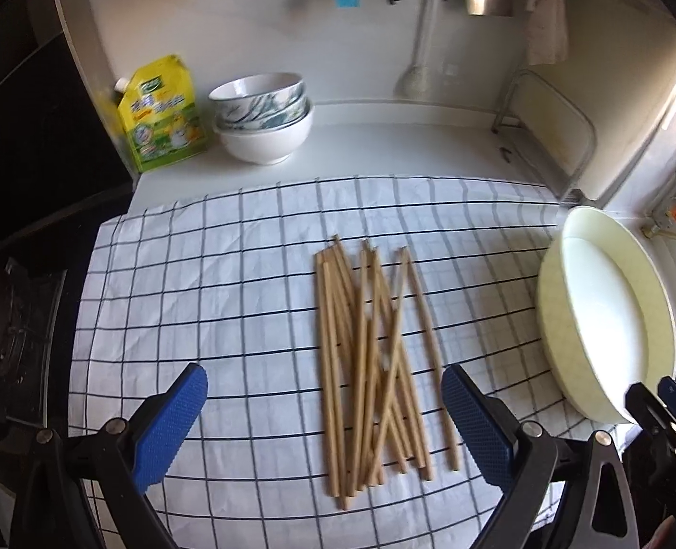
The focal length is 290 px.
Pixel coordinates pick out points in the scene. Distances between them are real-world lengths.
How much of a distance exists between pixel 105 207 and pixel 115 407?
12.59 inches

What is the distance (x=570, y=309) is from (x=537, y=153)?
0.378 metres

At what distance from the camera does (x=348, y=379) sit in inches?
9.71

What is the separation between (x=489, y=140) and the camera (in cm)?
46.2

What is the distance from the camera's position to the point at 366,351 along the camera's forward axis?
25.3cm

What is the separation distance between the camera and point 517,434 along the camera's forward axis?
0.063m

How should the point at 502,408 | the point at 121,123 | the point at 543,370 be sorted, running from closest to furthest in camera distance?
the point at 502,408 < the point at 543,370 < the point at 121,123

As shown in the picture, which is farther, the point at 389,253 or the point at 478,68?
the point at 478,68

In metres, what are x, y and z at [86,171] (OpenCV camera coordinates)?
(-0.398, -0.170, 0.313)

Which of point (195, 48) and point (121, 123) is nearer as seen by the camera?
point (195, 48)

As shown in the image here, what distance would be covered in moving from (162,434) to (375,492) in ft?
0.678

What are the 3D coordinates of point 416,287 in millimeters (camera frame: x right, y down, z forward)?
(82, 13, 294)

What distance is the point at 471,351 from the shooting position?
0.866 ft

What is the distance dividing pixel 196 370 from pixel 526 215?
435 mm

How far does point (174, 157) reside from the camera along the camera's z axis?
0.387 metres

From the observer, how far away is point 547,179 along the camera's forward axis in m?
0.384

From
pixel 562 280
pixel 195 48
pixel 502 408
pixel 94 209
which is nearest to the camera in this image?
pixel 502 408

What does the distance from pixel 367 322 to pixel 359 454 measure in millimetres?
122

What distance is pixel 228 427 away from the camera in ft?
0.714

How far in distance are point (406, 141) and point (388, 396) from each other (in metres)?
0.385

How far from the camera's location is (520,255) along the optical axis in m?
0.326

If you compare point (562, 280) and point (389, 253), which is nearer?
point (562, 280)

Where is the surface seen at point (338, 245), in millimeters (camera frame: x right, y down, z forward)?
(0, -31, 314)
